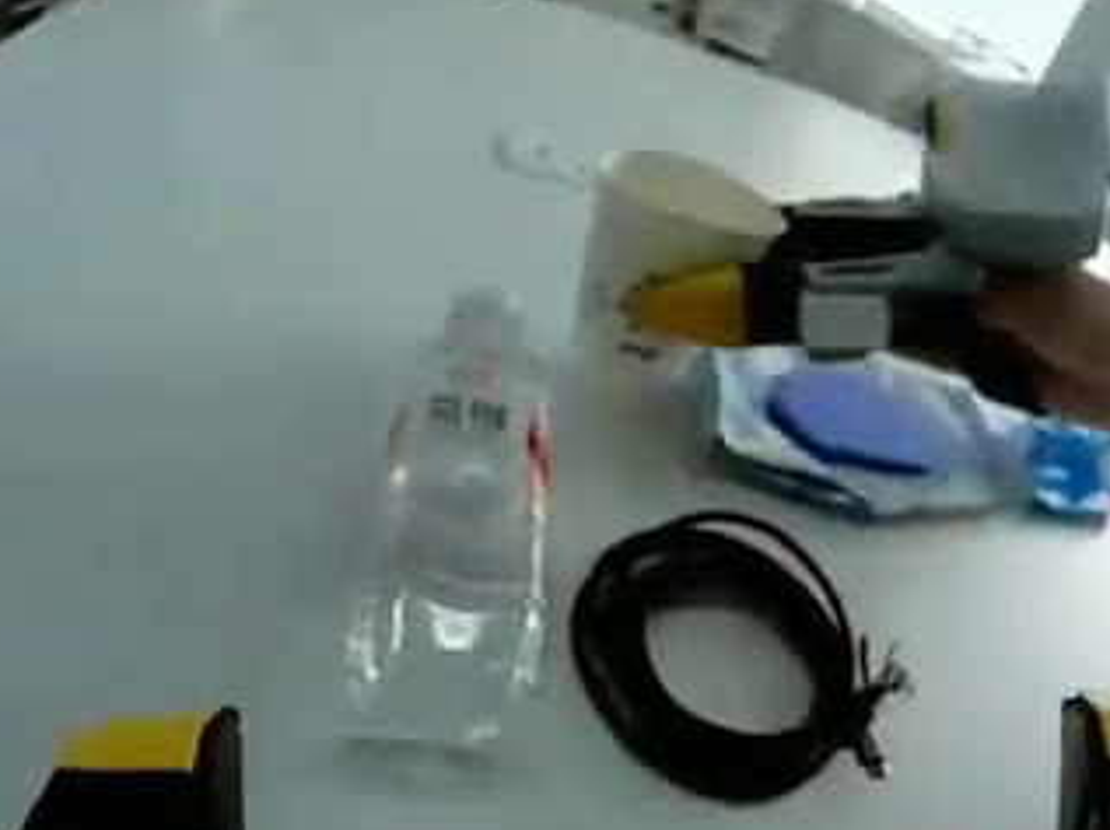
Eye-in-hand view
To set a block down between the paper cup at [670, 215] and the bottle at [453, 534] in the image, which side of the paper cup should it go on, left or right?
left
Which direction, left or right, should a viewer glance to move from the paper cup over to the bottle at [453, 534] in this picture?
left
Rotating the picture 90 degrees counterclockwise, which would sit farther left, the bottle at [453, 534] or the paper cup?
the paper cup
